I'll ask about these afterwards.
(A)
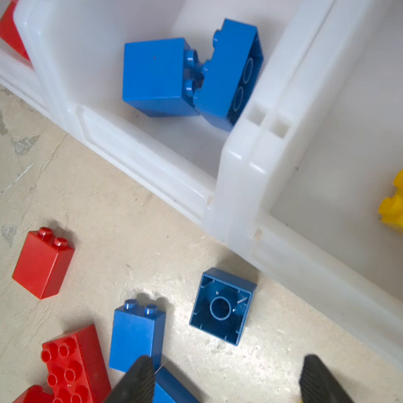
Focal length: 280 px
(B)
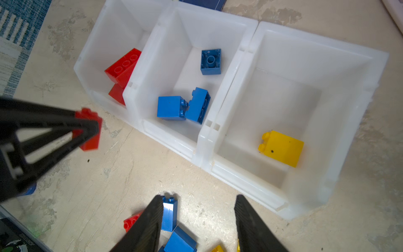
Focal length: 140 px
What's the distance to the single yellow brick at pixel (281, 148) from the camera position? Around 178 millimeters.
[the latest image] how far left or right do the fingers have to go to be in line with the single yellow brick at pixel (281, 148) My estimate is 105 millimeters to the right.
